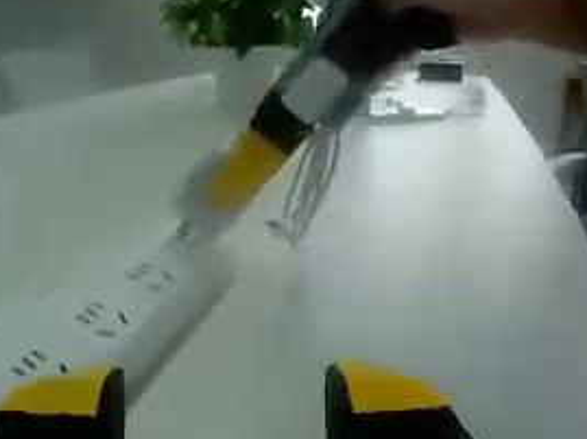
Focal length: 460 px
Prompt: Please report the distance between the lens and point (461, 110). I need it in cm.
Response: The camera is 70.4 cm from point (461, 110).

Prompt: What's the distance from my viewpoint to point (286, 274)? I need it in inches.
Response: Estimated at 10.7 in.

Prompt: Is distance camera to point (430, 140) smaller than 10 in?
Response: no

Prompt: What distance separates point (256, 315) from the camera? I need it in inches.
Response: Point (256, 315) sits about 9.2 in away.

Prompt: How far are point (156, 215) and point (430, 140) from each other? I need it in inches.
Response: Best guess: 13.5 in.

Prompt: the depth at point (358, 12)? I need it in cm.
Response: 20.8 cm, roughly.

